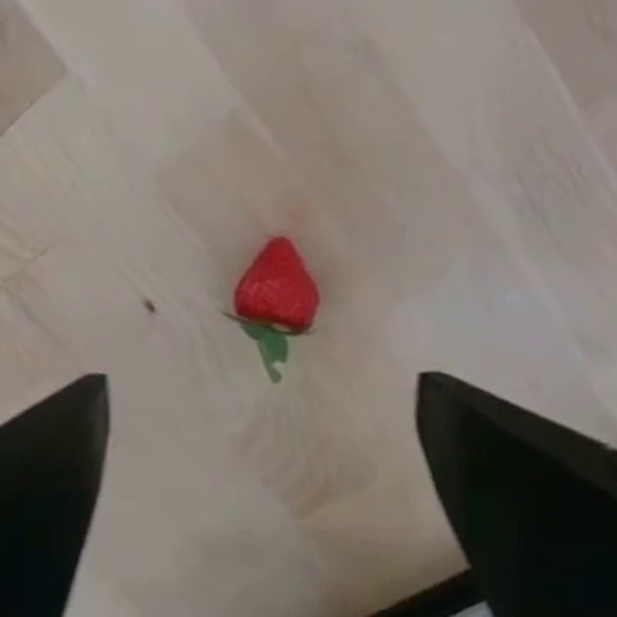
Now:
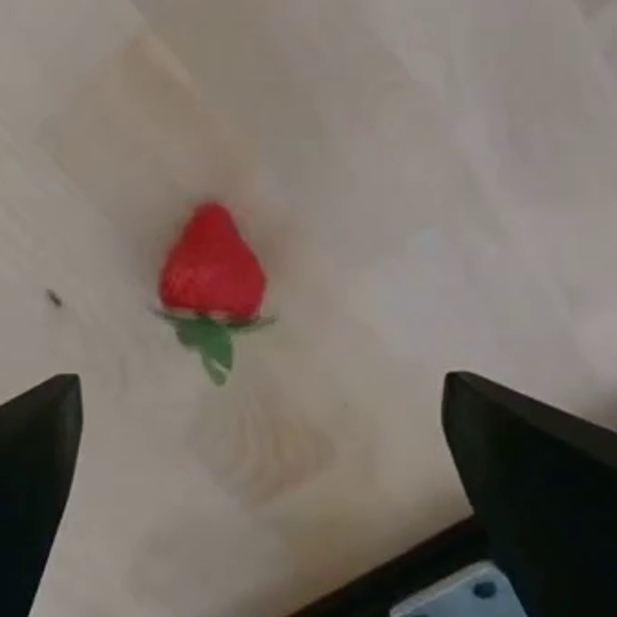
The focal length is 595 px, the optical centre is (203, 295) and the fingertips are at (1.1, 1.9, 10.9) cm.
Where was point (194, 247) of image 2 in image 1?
[265, 267]
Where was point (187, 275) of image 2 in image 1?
[257, 287]
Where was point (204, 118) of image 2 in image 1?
[281, 172]
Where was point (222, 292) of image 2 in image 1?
[284, 304]
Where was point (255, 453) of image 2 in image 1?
[302, 459]
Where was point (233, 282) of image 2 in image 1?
[294, 294]
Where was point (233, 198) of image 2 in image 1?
[299, 235]
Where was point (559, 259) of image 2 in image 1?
[574, 310]
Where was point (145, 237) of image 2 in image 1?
[228, 259]
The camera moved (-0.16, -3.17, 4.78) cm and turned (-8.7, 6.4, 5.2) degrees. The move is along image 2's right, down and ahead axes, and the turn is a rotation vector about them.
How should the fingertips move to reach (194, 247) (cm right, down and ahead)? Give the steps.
In image 1: (265, 267)
Lens distortion: small
With the camera's turn undone = (265, 267) rotated by (8.7, -6.4, -5.2) degrees = (192, 173)
Shift in y = 173 - 247 = -74 px
Pixels from centre = 173 - 295 = -122 px
Depth = (focal length * move down - pixels from centre * move ahead) / shift = (595 * (-3.17) - (-122) * 4.78) / (-74) = (-1886.15 - (-583.16)) / (-74) = -1302.99 / (-74) = 17.6 cm
Right of the camera = (x - centre x) * depth / focal length = (194 - 203) * 17.6 / 595 = -0.3 cm
Down from the camera = (y - centre y) * depth / focal length = (247 - 295) * 17.6 / 595 = -1.4 cm
From the fingertips = (right, down, depth) - fingertips = (-0.3, -1.4, 17.6) - (1.1, 1.9, 10.9) = (-1.4, -3.3, 6.7) cm
Would the fingertips close on that exact spot? no
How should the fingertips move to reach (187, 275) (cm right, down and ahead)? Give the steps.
In image 1: (257, 287)
Lens distortion: small
With the camera's turn undone = (257, 287) rotated by (8.7, -6.4, -5.2) degrees = (186, 194)
Shift in y = 194 - 275 = -81 px
Pixels from centre = 194 - 295 = -101 px
Depth = (focal length * move down - pixels from centre * move ahead) / shift = (595 * (-3.17) - (-101) * 4.78) / (-81) = (-1886.15 - (-482.78)) / (-81) = -1403.37 / (-81) = 17.3 cm
Right of the camera = (x - centre x) * depth / focal length = (187 - 203) * 17.3 / 595 = -0.5 cm
Down from the camera = (y - centre y) * depth / focal length = (275 - 295) * 17.3 / 595 = -0.6 cm
From the fingertips = (right, down, depth) - fingertips = (-0.5, -0.6, 17.3) - (1.1, 1.9, 10.9) = (-1.6, -2.5, 6.4) cm
Would the fingertips close on that exact spot? no
